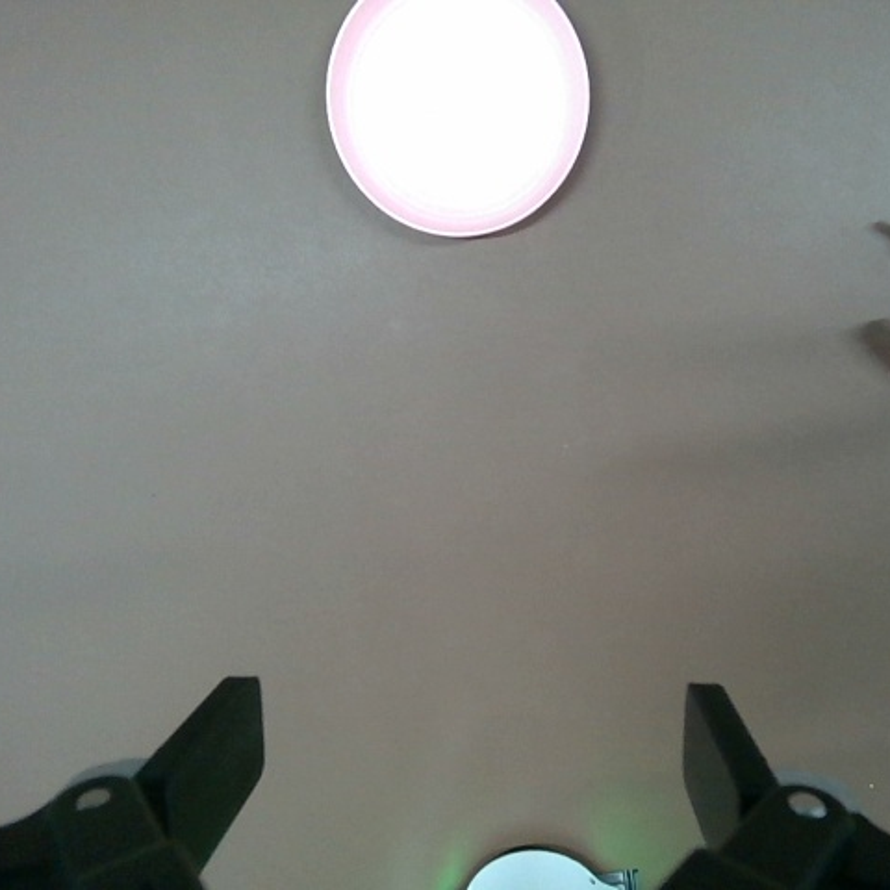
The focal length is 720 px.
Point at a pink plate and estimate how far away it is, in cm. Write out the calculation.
Pixel: (458, 97)
Opposite edges: (329, 118), (586, 118)
Size in pixels = 586 - 329 = 257 px
Physical size ≈ 19.4 cm
Depth = focal length * physical size / size in pixels = 720 * 19.4 / 257 = 54.4 cm
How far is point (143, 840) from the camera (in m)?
0.093
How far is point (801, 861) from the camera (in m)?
0.092
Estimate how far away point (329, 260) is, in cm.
59.0
